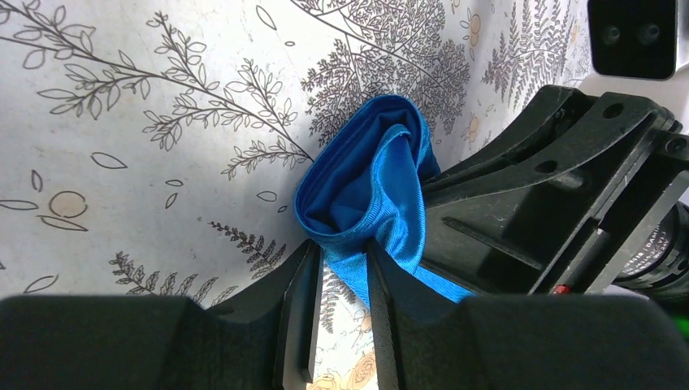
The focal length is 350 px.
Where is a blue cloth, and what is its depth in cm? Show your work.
Position in the image: (357, 199)
Edge pixels: (302, 226), (421, 198)
Span in the image = sqrt((421 - 302)**2 + (226 - 198)**2) = 122 px
True span ~ 4.9 cm
Depth = focal length * true span / span in the image = 350 * 4.9 / 122 = 14.1 cm
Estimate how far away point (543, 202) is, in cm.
14.9
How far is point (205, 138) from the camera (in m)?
0.107
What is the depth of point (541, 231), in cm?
15.2
